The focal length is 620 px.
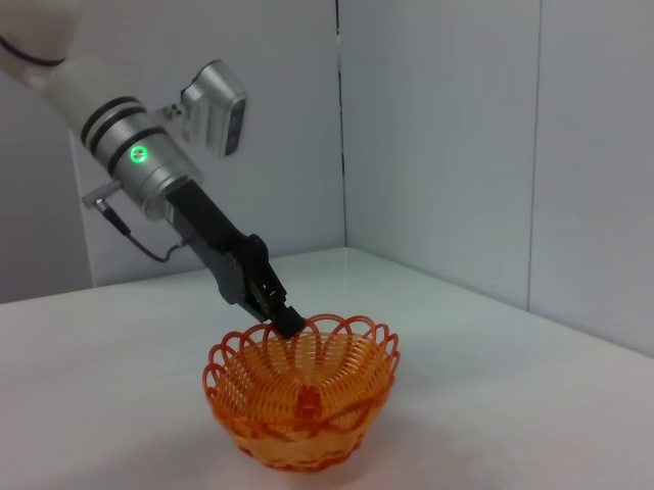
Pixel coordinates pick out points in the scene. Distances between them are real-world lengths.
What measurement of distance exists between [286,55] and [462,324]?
50.4cm

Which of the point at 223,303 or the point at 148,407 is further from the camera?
the point at 223,303

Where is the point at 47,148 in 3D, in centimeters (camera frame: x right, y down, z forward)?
(-46.2, -15.9, 101.0)

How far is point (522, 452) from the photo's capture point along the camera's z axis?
419mm

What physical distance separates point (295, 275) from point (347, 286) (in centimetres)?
9.5

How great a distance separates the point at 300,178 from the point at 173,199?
22.35 inches

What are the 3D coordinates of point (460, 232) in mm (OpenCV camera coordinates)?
(160, -18, 778)

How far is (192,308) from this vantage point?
745 mm

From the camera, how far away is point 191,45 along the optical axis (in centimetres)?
86.5

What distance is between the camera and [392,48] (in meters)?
0.847

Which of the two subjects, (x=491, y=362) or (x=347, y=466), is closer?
(x=347, y=466)

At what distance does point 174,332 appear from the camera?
2.191ft

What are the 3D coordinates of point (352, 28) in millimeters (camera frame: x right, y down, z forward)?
(28, -328, 932)

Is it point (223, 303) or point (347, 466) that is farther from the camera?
point (223, 303)

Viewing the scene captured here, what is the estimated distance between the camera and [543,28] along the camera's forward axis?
618 millimetres

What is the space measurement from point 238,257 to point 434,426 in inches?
7.47

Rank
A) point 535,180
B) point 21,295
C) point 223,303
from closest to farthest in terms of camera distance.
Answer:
1. point 535,180
2. point 223,303
3. point 21,295

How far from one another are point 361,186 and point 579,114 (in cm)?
42.4

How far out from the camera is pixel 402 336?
2.067 feet

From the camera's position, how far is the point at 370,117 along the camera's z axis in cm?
92.1

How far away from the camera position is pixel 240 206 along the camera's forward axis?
94.3 centimetres

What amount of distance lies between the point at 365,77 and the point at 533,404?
585 millimetres

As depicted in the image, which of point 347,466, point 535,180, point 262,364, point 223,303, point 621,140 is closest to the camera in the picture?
point 347,466
